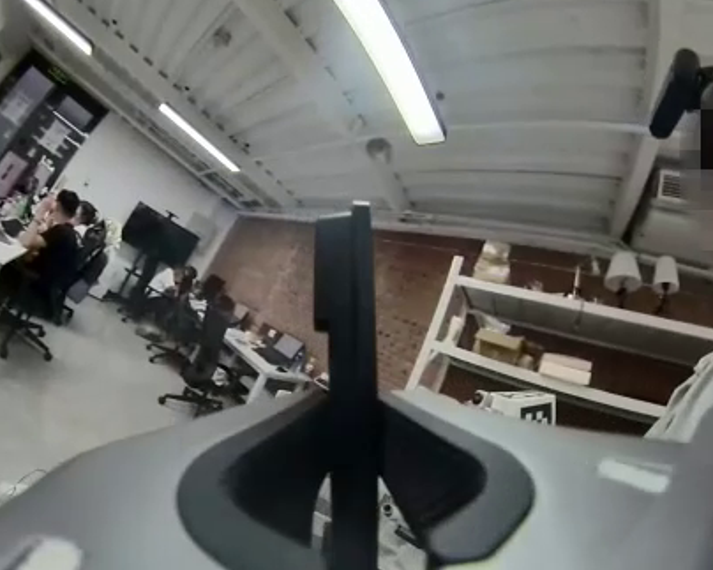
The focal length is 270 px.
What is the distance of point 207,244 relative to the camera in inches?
180.30

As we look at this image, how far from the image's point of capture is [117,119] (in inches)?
110.37

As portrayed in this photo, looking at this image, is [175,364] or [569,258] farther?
[175,364]

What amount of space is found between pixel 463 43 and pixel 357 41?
0.675 m

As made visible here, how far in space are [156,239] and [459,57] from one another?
4.753 meters

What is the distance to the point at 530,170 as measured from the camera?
1.776 m

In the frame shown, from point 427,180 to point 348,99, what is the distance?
3.529ft

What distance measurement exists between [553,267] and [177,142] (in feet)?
17.226

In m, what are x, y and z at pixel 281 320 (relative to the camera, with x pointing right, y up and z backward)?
(-0.899, -0.435, -3.137)

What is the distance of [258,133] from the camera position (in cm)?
269.9

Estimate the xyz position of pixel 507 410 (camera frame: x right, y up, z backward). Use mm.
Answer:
(185, -156, -294)

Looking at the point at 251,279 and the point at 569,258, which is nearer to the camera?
the point at 569,258

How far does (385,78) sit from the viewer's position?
1.155 meters

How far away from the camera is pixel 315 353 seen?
8.896ft

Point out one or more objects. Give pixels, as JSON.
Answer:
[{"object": "handset", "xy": [345, 345]}]

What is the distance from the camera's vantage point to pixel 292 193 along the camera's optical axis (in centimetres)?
392.6

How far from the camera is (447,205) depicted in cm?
269.0

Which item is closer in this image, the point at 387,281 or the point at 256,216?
the point at 387,281
